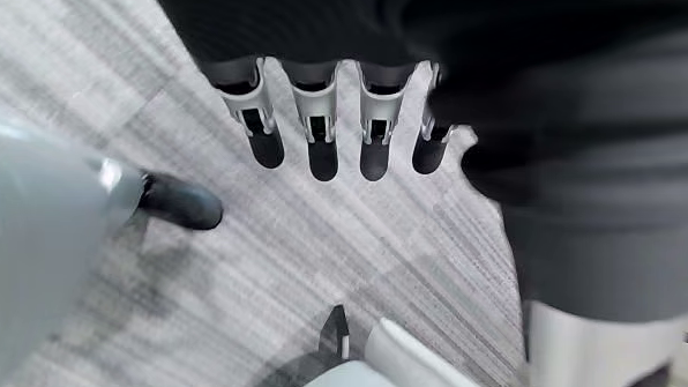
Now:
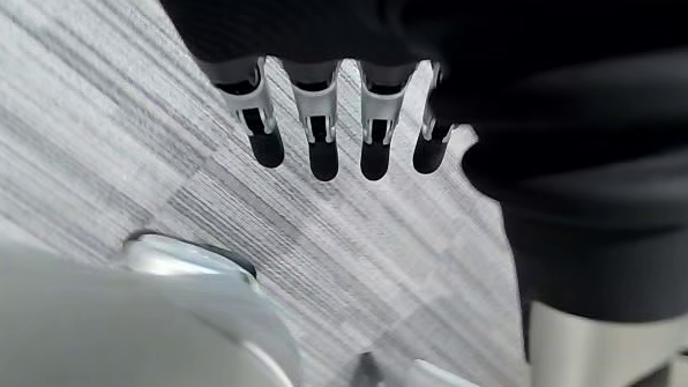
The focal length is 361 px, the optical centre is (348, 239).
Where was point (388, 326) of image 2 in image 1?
[364, 280]
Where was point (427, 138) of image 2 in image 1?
on the gripper
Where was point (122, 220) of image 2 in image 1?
[74, 143]
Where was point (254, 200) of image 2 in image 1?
[224, 132]
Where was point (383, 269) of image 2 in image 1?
[365, 221]
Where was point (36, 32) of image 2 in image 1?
out of view
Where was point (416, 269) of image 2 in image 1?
[400, 224]
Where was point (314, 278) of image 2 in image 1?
[288, 224]
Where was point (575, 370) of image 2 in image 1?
on the gripper
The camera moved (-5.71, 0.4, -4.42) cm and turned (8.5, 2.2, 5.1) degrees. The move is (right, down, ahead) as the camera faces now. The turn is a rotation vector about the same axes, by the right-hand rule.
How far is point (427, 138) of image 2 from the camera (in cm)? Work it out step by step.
Same point in image 1: it moves with the camera, so can't triangulate
Depth ≈ 16.1 cm
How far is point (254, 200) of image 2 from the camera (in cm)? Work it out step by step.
Same point in image 1: (224, 132)
Lens distortion: small
Without the rotation = (224, 132) rotated by (-8.5, -2.2, -5.1) degrees = (206, 199)
Shift in x = 206 - 254 = -48 px
Pixels from centre = 206 - 348 = -142 px
Depth = (focal length × move right - pixels from centre × move ahead) / shift = (361 × (-5.71) - (-142) × (-4.42)) / (-48) = (-2061.31 - 627.64) / (-48) = -2688.95 / (-48) = 56.0 cm
